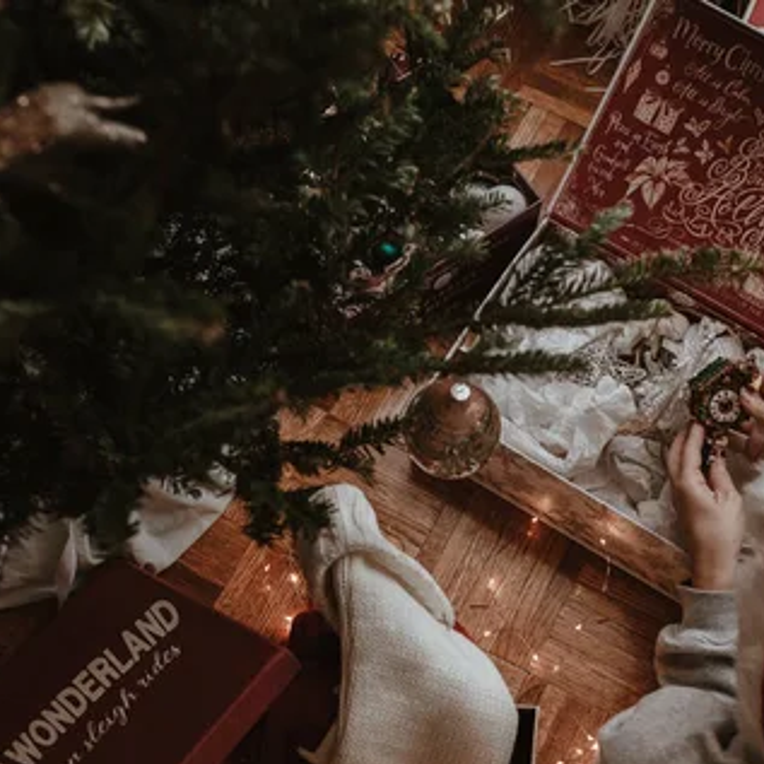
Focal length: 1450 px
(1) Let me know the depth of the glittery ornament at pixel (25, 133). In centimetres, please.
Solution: around 80.1 cm
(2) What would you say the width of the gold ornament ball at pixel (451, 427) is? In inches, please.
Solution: around 3.7 in
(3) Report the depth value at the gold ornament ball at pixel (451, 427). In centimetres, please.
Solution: around 141.2 cm
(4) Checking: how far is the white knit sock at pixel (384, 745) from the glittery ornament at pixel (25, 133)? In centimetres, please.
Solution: around 69.0 cm
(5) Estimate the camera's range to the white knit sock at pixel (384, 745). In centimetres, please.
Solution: around 130.4 cm
